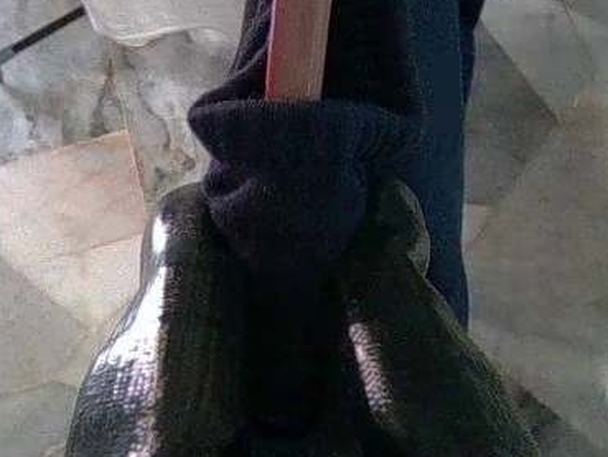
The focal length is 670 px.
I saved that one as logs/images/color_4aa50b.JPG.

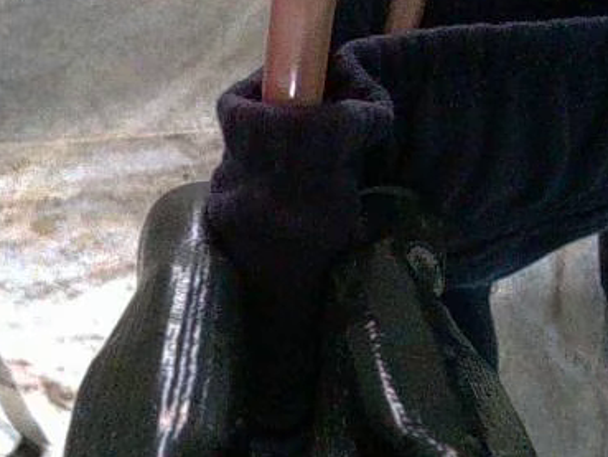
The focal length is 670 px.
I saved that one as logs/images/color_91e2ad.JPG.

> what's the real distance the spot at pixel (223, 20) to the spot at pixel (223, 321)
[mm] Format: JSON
{"result_mm": 660}
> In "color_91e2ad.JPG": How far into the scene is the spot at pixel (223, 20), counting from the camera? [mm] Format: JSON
{"result_mm": 679}
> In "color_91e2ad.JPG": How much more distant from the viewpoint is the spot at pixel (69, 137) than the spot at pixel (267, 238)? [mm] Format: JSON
{"result_mm": 608}
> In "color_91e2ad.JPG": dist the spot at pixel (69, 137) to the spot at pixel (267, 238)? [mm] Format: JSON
{"result_mm": 664}
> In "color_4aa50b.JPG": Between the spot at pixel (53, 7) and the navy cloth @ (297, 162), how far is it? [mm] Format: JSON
{"result_mm": 1343}
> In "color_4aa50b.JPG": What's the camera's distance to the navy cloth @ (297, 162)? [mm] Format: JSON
{"result_mm": 67}
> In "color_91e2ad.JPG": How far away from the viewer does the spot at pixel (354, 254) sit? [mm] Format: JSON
{"result_mm": 73}
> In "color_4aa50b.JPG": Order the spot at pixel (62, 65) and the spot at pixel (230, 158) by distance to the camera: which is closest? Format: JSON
{"result": "spot at pixel (230, 158)"}
